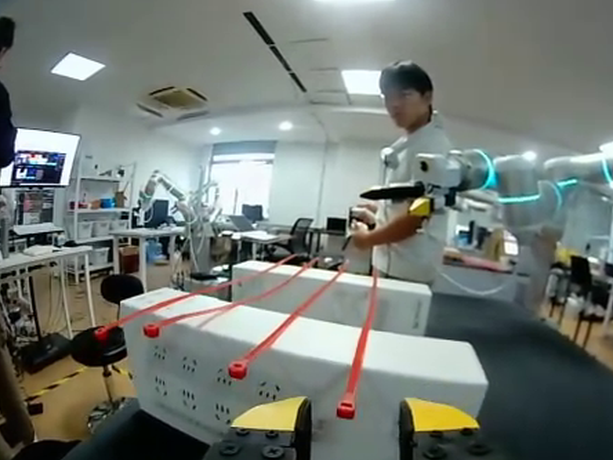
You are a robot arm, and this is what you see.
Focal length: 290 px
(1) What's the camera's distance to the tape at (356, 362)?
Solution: I'd say 0.14 meters.
